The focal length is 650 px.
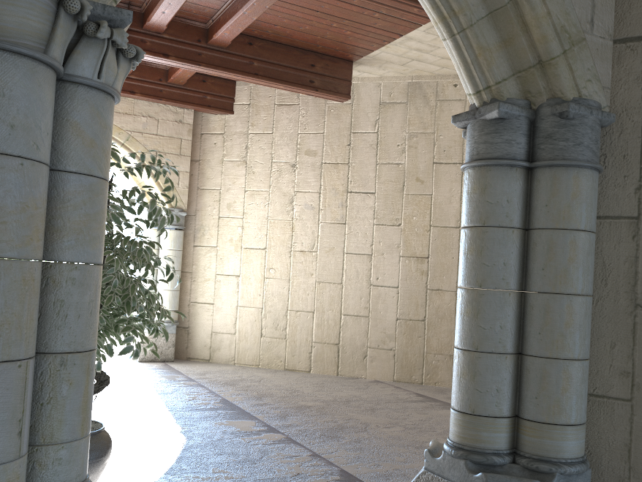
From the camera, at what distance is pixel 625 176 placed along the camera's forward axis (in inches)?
95.9

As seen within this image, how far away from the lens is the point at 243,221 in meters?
7.60

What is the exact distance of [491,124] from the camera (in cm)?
241

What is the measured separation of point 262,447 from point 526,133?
255 cm

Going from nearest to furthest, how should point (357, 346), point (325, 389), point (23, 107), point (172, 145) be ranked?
point (23, 107) < point (325, 389) < point (357, 346) < point (172, 145)

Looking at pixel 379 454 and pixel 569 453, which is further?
pixel 379 454

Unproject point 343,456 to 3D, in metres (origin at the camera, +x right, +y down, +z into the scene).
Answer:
(0.13, 1.30, 3.86)

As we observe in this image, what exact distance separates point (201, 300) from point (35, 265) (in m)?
6.22

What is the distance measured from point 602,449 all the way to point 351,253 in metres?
4.88

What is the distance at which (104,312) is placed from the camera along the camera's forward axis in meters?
2.80

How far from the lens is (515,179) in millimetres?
2385

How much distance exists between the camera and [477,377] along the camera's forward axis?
7.73 feet

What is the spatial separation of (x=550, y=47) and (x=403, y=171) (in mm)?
4785

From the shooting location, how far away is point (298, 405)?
533 cm

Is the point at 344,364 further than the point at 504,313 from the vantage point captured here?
Yes

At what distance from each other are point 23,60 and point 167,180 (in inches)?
67.3

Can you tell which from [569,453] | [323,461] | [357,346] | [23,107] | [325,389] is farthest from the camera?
[357,346]

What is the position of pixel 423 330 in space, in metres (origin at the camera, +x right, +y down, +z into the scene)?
(1.09, 0.96, 6.87)

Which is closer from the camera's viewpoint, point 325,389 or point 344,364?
point 325,389

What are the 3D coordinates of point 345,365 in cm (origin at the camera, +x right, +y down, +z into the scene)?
(27, 137, 710)

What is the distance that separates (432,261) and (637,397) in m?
4.57

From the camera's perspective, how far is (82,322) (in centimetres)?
171

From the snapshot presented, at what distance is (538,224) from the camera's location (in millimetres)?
2352
